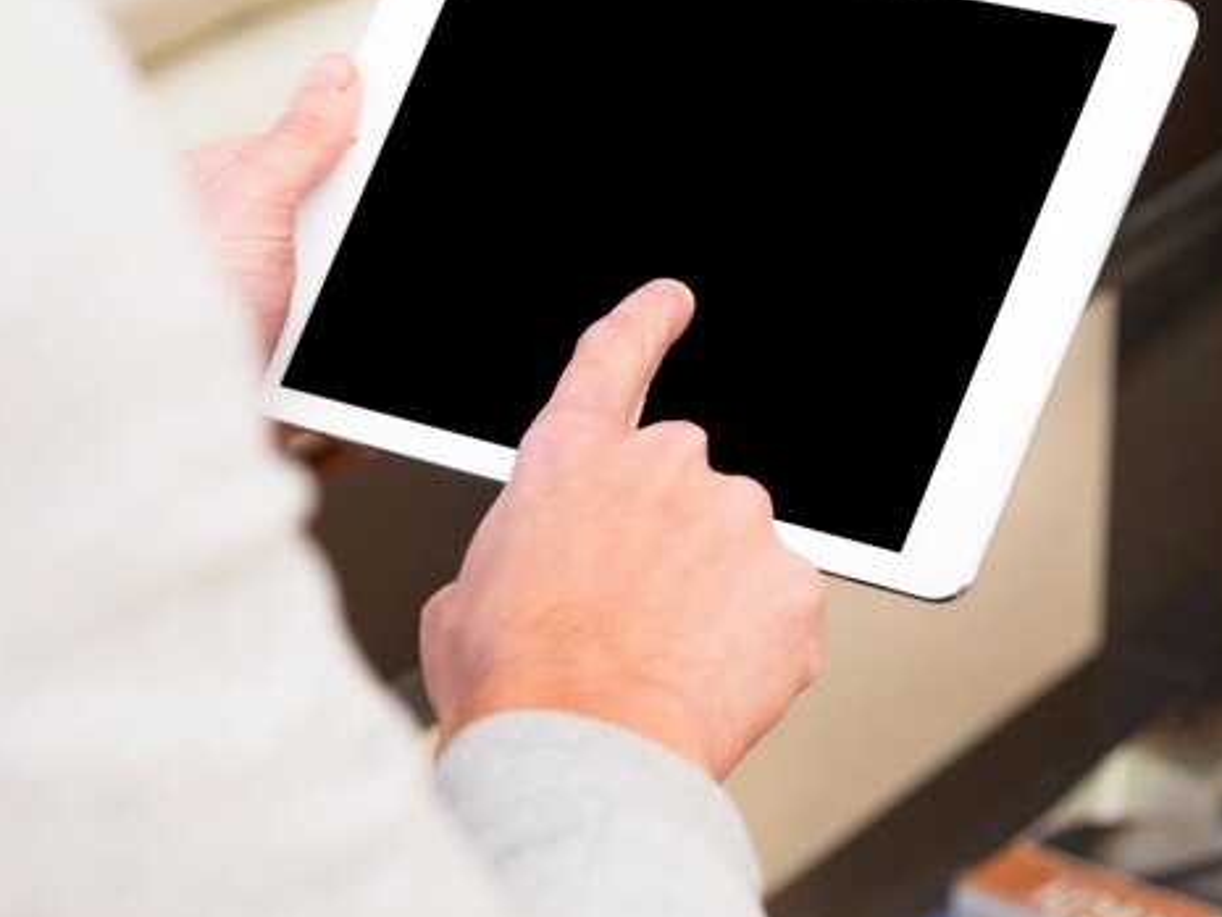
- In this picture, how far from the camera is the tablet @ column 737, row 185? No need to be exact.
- 125 centimeters
